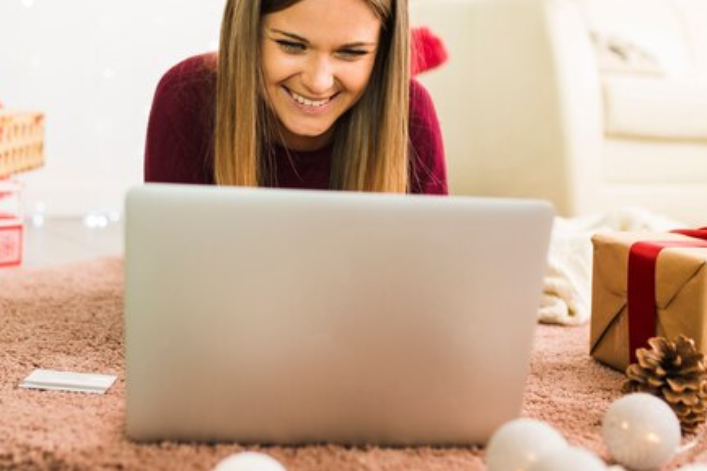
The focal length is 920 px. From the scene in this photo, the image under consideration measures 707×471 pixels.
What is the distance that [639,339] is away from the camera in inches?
48.7

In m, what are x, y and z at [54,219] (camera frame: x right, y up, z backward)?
(-0.93, 0.05, -2.82)

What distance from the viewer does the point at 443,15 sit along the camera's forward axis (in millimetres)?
2681

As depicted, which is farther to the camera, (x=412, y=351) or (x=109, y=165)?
(x=109, y=165)

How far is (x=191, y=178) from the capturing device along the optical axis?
1.37 m

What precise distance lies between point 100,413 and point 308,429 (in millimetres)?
253

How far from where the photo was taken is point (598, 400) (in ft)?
3.77

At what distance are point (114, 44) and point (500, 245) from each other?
2.34 meters

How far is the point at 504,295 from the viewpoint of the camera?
0.80 meters

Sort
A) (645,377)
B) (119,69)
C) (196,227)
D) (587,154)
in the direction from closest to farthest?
(196,227)
(645,377)
(587,154)
(119,69)

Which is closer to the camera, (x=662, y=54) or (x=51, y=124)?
(x=51, y=124)

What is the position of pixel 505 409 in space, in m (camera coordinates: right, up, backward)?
(0.14, -0.16, -0.86)

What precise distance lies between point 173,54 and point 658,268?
2.15 meters

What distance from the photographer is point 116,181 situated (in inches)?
115

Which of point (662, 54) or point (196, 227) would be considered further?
point (662, 54)

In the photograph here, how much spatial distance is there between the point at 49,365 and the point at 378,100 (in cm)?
57

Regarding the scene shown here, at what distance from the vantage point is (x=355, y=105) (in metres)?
1.32

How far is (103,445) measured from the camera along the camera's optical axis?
872mm

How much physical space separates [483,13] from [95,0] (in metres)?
1.19

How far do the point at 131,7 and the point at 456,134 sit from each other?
1115 millimetres

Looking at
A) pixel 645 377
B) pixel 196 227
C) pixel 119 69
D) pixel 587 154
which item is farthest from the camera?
pixel 119 69

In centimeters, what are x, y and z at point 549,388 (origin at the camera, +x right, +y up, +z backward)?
(25, -19, -118)

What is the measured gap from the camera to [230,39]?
123cm
